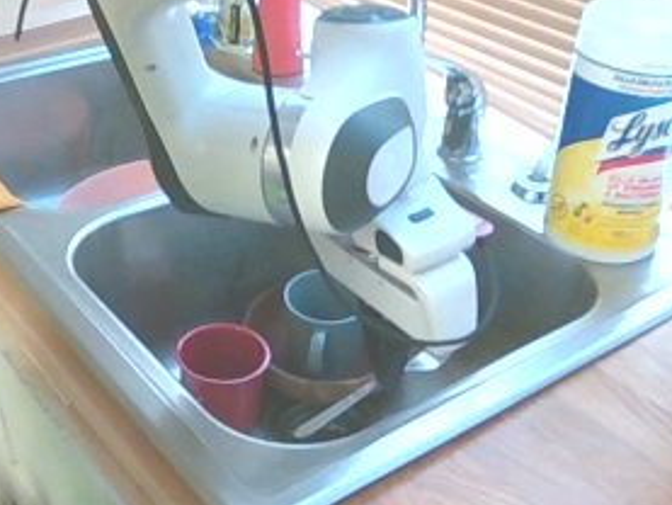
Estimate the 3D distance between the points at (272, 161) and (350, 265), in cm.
21.1
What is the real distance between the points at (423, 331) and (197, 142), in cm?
23.5
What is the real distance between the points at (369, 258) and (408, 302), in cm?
5.7
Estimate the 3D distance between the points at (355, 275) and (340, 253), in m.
0.024
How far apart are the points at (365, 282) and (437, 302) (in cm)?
10.1
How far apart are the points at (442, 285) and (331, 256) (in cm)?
15.2
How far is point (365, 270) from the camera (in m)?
0.798
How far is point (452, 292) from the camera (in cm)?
72.1
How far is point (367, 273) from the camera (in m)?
0.796
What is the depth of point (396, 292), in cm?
76.4
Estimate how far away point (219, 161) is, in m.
0.648
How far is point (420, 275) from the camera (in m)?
0.712
